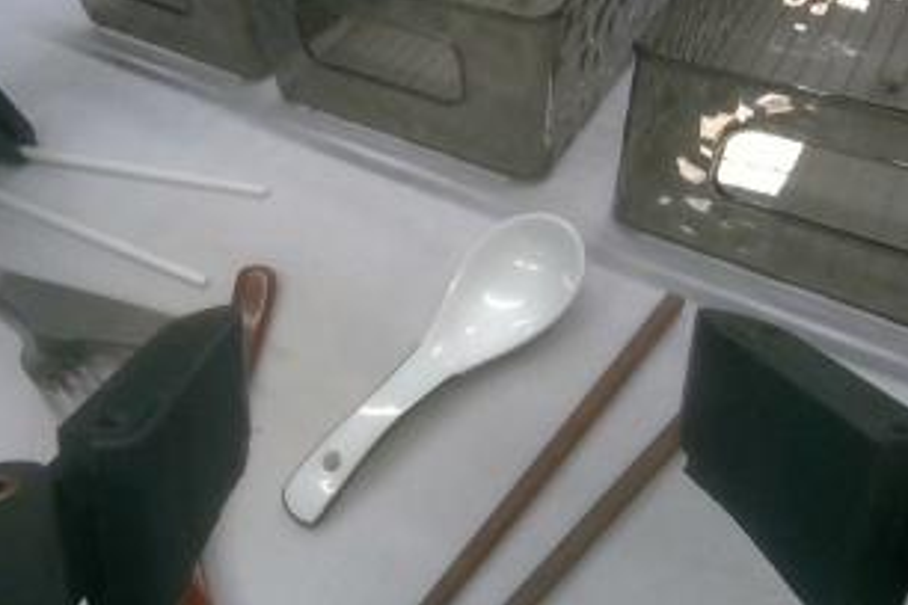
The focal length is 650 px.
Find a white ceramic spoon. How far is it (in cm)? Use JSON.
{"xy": [517, 280], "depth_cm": 24.7}
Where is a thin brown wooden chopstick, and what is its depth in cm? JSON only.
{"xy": [589, 410], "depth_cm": 21.1}
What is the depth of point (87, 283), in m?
0.28
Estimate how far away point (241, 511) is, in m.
0.21
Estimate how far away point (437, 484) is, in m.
0.20
